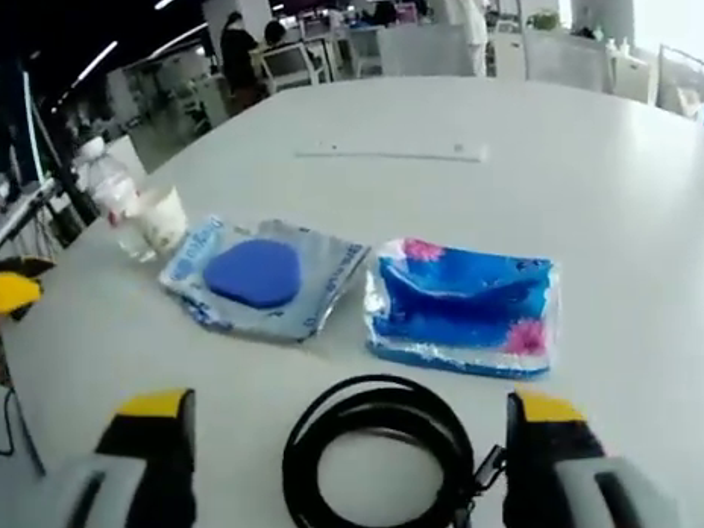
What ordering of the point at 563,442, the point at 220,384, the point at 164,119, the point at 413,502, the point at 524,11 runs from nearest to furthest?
1. the point at 563,442
2. the point at 413,502
3. the point at 220,384
4. the point at 524,11
5. the point at 164,119

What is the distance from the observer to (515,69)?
2.12 meters

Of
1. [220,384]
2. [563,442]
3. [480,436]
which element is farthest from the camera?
[220,384]

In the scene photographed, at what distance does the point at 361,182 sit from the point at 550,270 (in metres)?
0.27

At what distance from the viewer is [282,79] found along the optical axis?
252.9 cm

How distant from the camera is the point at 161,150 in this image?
11.655ft

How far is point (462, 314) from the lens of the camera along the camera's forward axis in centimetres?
21.4

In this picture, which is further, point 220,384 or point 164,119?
point 164,119

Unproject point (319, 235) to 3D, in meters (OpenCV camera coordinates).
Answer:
(-0.032, -0.027, 0.308)

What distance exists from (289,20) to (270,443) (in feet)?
12.84

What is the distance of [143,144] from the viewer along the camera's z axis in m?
3.83

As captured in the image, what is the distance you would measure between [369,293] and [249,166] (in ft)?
1.33

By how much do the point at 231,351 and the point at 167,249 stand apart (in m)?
0.17

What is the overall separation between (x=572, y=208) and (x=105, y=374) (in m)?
0.52

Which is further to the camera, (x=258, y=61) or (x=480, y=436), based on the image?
(x=258, y=61)

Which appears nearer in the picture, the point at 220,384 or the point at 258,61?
the point at 220,384

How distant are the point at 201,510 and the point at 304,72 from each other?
3008 millimetres

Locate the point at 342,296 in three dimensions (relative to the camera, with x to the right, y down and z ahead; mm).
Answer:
(-8, 27, 263)

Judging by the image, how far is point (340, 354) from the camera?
22.2cm

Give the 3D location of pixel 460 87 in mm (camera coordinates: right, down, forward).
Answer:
(288, -462, 707)

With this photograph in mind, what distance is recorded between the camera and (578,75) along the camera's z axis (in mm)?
956

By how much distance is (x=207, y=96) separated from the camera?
11.331 feet

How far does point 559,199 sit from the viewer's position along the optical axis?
30.2 cm
